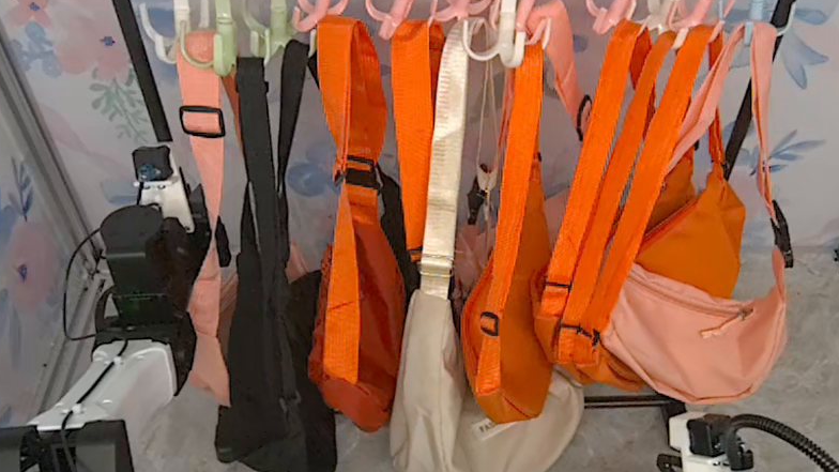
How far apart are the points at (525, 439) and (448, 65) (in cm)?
45.3
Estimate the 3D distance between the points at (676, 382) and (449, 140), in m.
0.391
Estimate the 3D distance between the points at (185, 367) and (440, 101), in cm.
35.1
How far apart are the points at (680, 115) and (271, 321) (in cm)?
50.9
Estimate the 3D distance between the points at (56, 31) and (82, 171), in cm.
22.1
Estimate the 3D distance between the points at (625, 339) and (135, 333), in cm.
51.7
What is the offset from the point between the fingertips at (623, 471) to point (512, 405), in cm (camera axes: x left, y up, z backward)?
10.3, 6.0, -7.5
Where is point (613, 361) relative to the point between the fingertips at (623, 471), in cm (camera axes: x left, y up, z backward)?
-2.0, 10.6, -12.7
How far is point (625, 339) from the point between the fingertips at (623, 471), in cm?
16.7
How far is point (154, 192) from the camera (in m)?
0.796
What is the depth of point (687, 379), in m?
0.933
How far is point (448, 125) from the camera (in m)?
0.778
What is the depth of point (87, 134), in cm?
110.7
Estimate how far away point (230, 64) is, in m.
0.726
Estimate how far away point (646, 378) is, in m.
0.921
